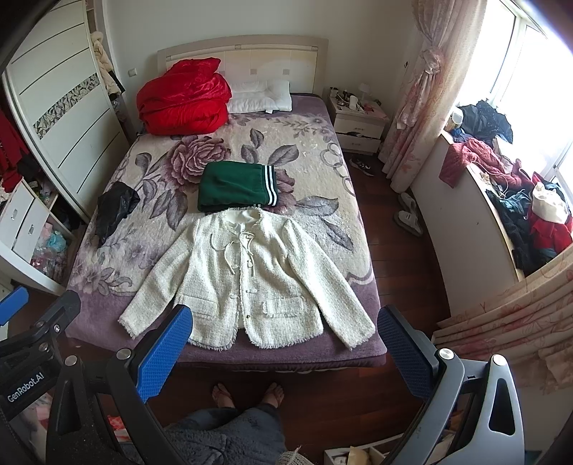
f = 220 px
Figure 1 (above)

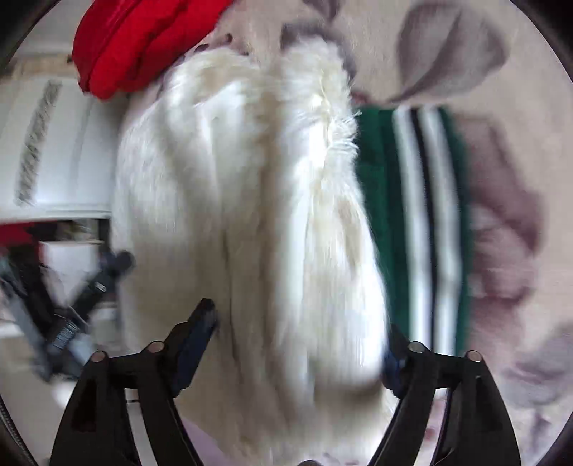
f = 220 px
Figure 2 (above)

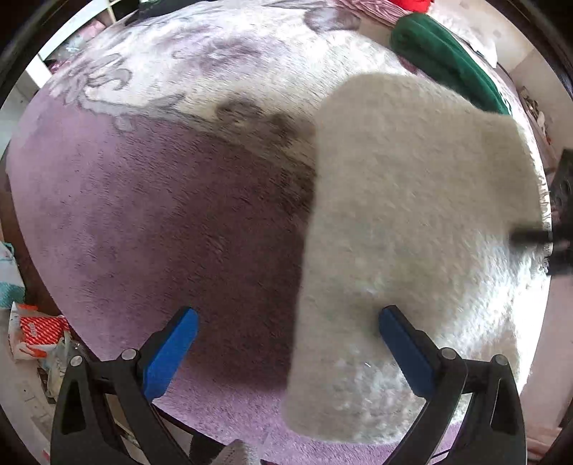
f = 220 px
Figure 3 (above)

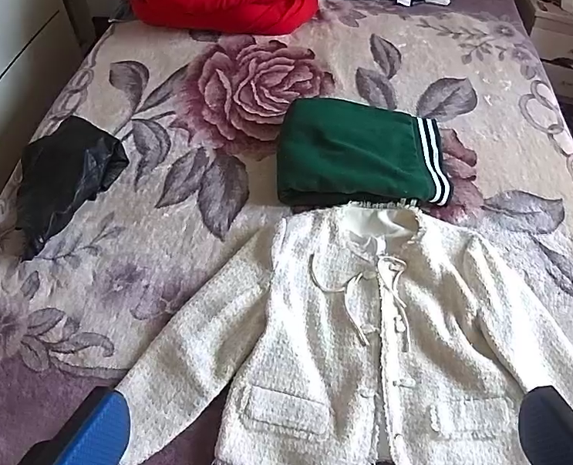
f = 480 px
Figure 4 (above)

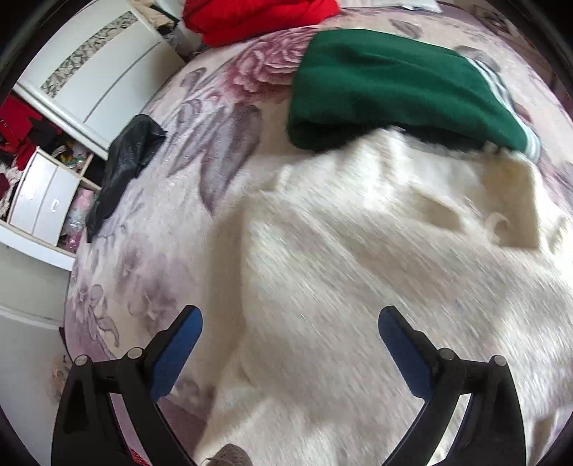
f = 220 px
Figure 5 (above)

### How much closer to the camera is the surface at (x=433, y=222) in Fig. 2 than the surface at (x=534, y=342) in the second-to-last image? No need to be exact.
0.47 meters

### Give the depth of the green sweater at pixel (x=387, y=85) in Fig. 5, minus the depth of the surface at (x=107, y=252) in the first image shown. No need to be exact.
-0.57 meters

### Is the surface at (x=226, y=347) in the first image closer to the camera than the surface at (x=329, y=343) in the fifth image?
no

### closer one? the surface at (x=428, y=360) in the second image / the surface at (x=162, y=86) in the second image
the surface at (x=428, y=360) in the second image

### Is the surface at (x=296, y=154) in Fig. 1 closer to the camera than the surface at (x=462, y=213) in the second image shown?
no

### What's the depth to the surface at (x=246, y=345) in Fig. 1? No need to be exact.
0.57 meters

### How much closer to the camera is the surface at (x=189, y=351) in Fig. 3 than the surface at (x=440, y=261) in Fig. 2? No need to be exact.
0.06 meters

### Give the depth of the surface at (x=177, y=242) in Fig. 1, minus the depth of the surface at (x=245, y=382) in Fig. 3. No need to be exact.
0.61 meters

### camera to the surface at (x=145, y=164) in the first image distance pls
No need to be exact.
1.03 meters

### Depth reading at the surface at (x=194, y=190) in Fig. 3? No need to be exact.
0.16 meters

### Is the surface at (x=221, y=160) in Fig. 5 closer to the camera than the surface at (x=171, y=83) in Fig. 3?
no

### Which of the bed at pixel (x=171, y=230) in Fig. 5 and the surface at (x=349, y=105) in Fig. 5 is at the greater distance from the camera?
the bed at pixel (x=171, y=230) in Fig. 5

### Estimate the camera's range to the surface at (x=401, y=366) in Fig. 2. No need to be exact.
0.07 meters

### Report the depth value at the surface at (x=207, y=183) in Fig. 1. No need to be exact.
0.85 meters

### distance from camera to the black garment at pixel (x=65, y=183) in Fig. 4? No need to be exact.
0.93 meters

